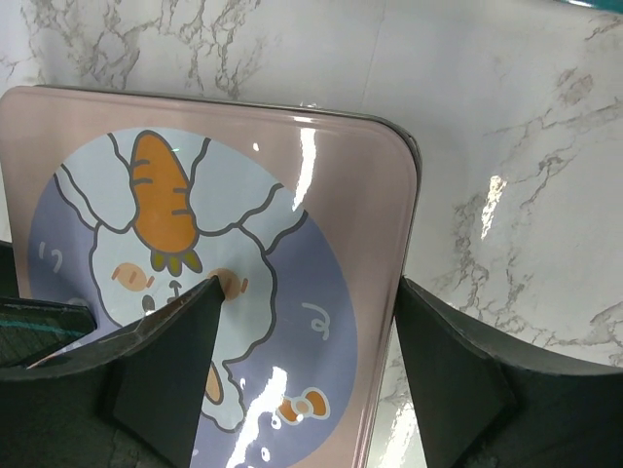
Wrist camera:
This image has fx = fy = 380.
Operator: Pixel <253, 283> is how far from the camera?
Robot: 14.7cm
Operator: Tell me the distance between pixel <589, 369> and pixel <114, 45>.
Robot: 24.2cm
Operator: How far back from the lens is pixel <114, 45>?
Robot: 20.3cm
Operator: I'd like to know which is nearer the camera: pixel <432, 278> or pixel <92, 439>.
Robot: pixel <92, 439>
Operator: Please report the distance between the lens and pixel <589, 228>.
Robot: 15.9cm
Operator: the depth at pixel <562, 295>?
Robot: 16.9cm
